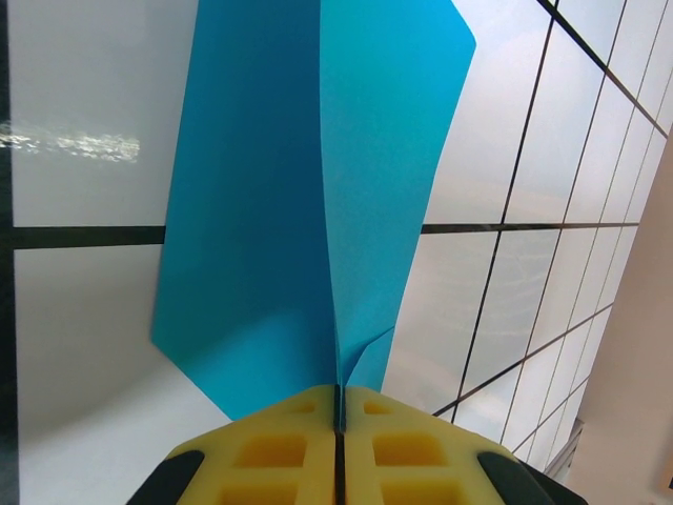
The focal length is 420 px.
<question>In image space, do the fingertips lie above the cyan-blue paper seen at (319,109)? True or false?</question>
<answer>False.</answer>
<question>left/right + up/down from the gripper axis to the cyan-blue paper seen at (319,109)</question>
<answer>Left: 0.005 metres, then up: 0.059 metres.</answer>
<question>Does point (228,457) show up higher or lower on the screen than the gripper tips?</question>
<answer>Lower.</answer>
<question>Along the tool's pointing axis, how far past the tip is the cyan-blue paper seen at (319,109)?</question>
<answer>Approximately 0.036 metres.</answer>
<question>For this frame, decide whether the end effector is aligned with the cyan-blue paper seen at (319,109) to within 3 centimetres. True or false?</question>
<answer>False.</answer>
